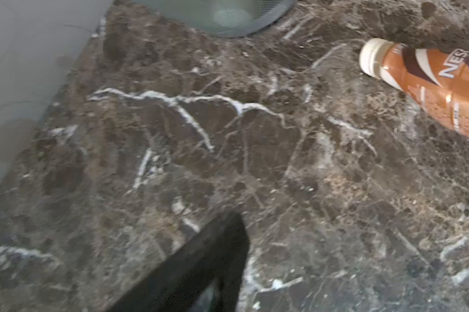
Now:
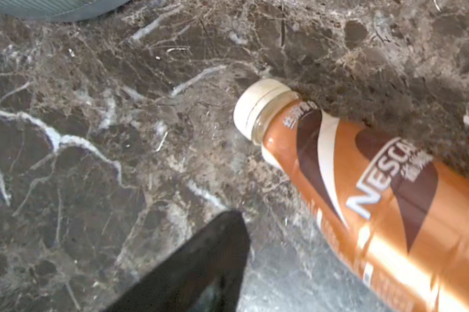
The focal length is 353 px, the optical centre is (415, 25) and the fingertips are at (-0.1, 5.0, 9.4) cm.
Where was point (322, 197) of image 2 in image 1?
[423, 78]
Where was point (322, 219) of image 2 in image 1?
[425, 92]
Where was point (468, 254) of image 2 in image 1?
out of view
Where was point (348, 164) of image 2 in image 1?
[436, 57]
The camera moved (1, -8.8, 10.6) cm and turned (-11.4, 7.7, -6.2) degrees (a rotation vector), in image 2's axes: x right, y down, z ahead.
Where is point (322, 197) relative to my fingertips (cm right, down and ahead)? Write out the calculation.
Match in image 1: (423, 78)
Lens distortion: small
Without the rotation = (423, 78) rotated by (11.4, -7.7, 6.2) degrees = (374, 5)
Disparity in y = 5 - 197 = -192 px
Pixels from centre = 5 - 25 = -20 px
Depth = (focal length * move down - pixels from centre * move ahead) / disparity = (353 * (-8.8) - (-20) * 10.6) / (-192) = (-3106.4 - (-212)) / (-192) = -2894.4 / (-192) = 15.1 cm
Right of the camera ≈ -4.0 cm
Down from the camera ≈ 6.9 cm
From the fingertips = (right, down, depth) - fingertips = (-4.0, 6.9, 15.1) - (-0.1, 5.0, 9.4) = (-3.9, 1.9, 5.7) cm
If I closed now, would that point be between the fingertips? no
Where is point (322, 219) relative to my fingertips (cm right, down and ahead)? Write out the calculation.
Match in image 1: (425, 92)
Lens distortion: small
Without the rotation = (425, 92) rotated by (11.4, -7.7, 6.2) degrees = (374, 19)
Disparity in y = 19 - 219 = -200 px
Pixels from centre = 19 - 25 = -6 px
Depth = (focal length * move down - pixels from centre * move ahead) / disparity = (353 * (-8.8) - (-6) * 10.6) / (-200) = (-3106.4 - (-63.6)) / (-200) = -3042.8 / (-200) = 15.2 cm
Right of the camera ≈ -4.0 cm
Down from the camera ≈ 7.8 cm
From the fingertips = (right, down, depth) - fingertips = (-4.0, 7.8, 15.2) - (-0.1, 5.0, 9.4) = (-3.9, 2.8, 5.8) cm
If I closed now, would that point be between the fingertips? no
